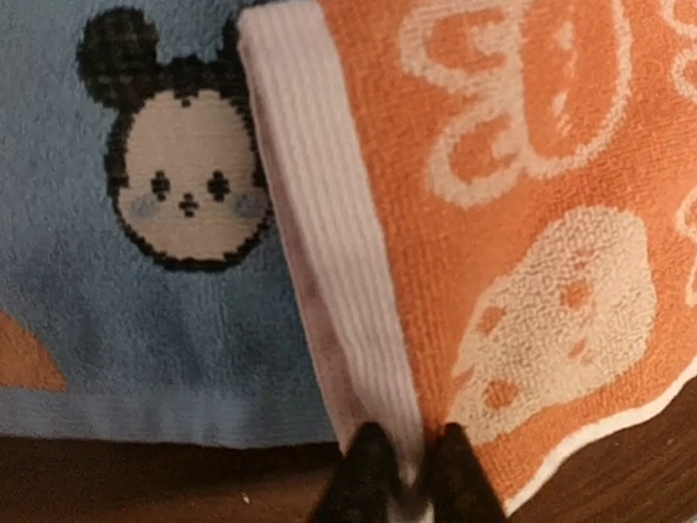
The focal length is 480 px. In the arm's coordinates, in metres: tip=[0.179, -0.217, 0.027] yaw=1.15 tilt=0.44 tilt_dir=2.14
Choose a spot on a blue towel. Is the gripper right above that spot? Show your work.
Blue towel: at (116, 298)
Where the gripper would land: (392, 406)
Offset right in the image ≈ -0.064 m
Offset up in the image ≈ 0.030 m
Image right, in the arm's axes = (cos(yaw), sin(yaw)) = (cos(1.15), sin(1.15)) = (0.408, 0.913)
Image up, in the arm's axes = (-sin(yaw), cos(yaw)) = (-0.913, 0.408)
Move = offset right * image right + offset up * image up = -0.064 * (0.408, 0.913) + 0.030 * (-0.913, 0.408) = (-0.054, -0.046) m
Goal = tip + move = (0.179, -0.217) + (-0.054, -0.046) = (0.125, -0.263) m
Length of the move = sqrt((-0.054)^2 + (-0.046)^2) = 0.071 m
Lined up (within 0.02 m)? 0.071 >= 0.02, so no
